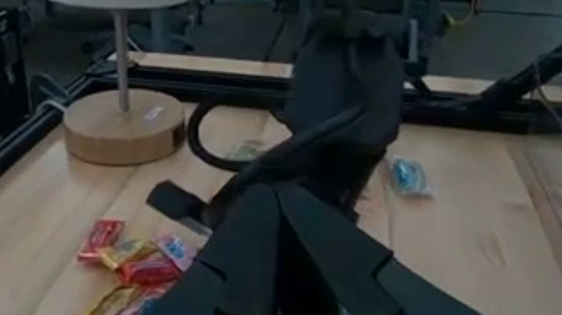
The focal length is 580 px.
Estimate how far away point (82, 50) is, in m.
3.30
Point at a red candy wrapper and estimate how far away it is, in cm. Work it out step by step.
Location: (148, 271)
Opposite edges: (120, 279), (173, 264)
Size in pixels = √((173 − 120)² + (279 − 264)²) = 55 px
Real size ≈ 4.3 cm
Distance from the camera = focal length × real size ÷ size in pixels = 580 × 4.3 ÷ 55 = 45.3 cm
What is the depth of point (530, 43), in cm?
356.3
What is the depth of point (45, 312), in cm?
41.5
